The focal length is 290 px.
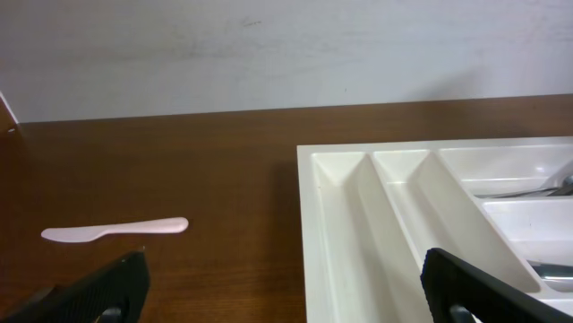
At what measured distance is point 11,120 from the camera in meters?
0.59

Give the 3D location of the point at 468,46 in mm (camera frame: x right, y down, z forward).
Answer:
(357, -229, 568)

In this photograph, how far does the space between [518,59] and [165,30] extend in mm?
700

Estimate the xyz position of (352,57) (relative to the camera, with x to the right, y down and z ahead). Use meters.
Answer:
(0.127, -0.205, 0.572)

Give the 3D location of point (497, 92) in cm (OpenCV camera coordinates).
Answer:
(45.1, -14.9, 62.0)

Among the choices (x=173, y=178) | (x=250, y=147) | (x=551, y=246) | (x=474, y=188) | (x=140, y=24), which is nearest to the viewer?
(x=551, y=246)

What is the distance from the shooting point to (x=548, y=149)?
36.7cm

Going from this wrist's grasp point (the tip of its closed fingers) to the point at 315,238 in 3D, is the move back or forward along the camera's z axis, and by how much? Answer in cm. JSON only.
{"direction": "forward", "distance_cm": 16.1}

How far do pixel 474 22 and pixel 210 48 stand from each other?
0.50 m

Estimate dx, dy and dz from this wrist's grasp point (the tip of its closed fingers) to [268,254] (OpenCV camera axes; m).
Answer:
(-0.020, 0.063, 0.210)

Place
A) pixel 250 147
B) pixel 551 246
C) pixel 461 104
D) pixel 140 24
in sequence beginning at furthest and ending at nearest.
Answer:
pixel 461 104, pixel 140 24, pixel 250 147, pixel 551 246

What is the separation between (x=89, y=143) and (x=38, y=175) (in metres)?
0.10

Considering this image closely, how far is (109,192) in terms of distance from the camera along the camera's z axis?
40.3cm

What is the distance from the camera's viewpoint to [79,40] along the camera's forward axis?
21.02 inches

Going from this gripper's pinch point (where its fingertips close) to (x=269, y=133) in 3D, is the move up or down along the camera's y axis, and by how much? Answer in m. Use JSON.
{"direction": "up", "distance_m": 0.086}

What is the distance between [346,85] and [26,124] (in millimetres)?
682

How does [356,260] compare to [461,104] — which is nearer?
[356,260]

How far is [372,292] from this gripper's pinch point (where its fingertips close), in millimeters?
214

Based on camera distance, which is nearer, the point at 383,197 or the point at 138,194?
the point at 383,197

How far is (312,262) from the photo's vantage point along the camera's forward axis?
9.24 inches

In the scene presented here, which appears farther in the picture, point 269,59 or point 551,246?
point 269,59

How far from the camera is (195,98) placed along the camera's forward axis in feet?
1.97

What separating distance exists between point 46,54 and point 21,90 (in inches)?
3.90

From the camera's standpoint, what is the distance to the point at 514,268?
0.714 ft

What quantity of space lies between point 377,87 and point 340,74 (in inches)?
3.29

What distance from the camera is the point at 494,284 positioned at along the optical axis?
0.220 ft

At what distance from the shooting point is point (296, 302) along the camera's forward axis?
260 millimetres
